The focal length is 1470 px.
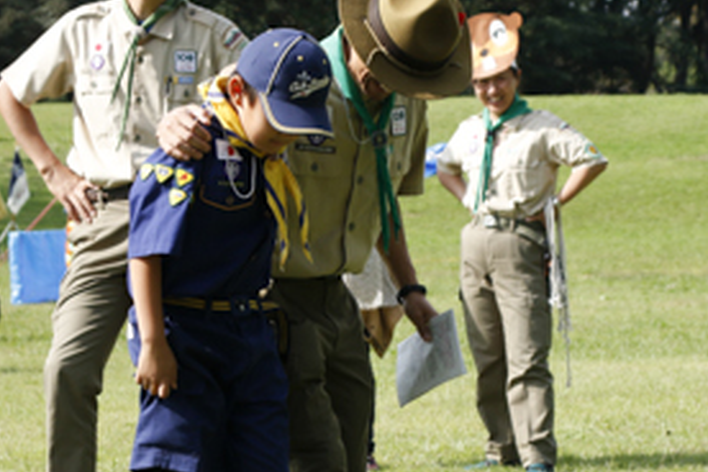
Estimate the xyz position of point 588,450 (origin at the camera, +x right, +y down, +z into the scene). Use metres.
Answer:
(1.41, 1.29, 8.72)

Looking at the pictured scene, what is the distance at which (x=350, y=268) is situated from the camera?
15.4 ft

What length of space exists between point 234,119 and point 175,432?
2.97ft

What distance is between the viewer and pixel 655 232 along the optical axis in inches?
1204

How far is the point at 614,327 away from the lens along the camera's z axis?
17012 millimetres

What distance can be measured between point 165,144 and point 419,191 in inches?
52.4

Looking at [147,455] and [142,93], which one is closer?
[147,455]

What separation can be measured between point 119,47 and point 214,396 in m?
2.11

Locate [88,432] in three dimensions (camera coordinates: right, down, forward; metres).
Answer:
(-1.06, 0.78, 5.91)

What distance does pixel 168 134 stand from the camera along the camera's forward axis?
4217 mm

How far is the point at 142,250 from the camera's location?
13.7ft

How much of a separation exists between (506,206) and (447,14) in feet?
12.6

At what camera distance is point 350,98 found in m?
4.71

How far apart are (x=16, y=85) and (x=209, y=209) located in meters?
2.13

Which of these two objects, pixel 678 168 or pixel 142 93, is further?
pixel 678 168

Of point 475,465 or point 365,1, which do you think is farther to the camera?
point 475,465

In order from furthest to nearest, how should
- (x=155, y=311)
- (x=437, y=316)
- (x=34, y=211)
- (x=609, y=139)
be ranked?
(x=609, y=139), (x=34, y=211), (x=437, y=316), (x=155, y=311)

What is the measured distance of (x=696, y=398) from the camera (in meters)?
10.9

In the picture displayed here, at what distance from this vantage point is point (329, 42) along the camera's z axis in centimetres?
497

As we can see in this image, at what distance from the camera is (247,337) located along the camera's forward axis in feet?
14.0

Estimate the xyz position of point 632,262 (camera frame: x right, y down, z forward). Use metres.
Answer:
(4.95, 0.47, 25.85)

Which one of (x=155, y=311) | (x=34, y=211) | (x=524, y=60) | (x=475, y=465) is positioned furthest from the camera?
(x=524, y=60)

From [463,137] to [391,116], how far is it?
376 cm
